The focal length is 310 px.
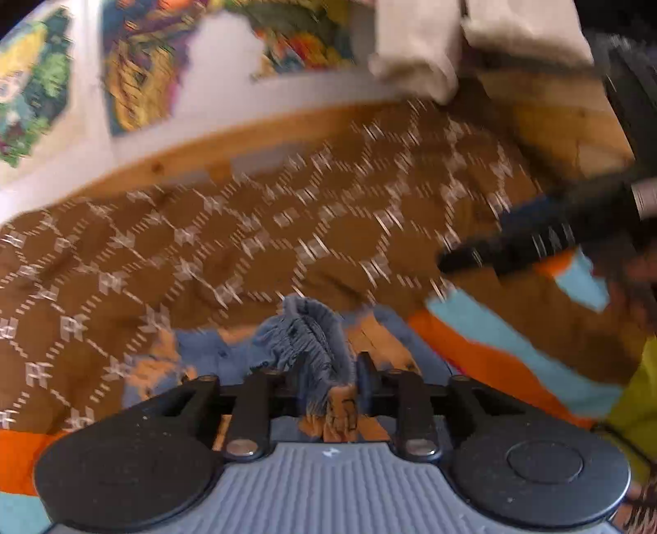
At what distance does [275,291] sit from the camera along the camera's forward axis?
29.9 centimetres

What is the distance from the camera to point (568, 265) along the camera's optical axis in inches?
9.94

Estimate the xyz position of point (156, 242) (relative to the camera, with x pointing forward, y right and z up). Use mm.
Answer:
(379, -249, 59)

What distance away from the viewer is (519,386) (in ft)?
0.593

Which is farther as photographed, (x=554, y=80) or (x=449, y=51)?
(x=554, y=80)

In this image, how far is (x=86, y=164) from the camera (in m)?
0.416

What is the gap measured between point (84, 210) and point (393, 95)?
26.55 inches

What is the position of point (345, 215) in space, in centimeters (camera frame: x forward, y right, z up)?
(35.4, 1.7, 8.1)

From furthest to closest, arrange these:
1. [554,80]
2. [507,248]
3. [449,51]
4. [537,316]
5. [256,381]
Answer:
[554,80] → [449,51] → [537,316] → [507,248] → [256,381]

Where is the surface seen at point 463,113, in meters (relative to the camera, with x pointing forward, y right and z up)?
(0.426, 0.225, 0.290)

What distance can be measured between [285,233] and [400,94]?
51.6 centimetres

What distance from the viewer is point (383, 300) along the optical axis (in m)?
0.295

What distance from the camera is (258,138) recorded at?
0.496m

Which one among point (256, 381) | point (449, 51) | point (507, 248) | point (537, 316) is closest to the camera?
point (256, 381)

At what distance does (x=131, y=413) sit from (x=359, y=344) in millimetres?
199

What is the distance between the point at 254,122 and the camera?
48.4cm

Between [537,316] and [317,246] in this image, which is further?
[317,246]

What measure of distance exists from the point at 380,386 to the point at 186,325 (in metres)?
0.257

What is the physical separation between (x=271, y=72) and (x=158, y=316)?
0.510 m

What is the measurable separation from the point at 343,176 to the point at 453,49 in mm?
269

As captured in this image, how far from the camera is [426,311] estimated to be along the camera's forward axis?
10.97 inches

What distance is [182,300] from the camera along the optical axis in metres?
0.308

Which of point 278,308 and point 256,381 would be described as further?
point 278,308
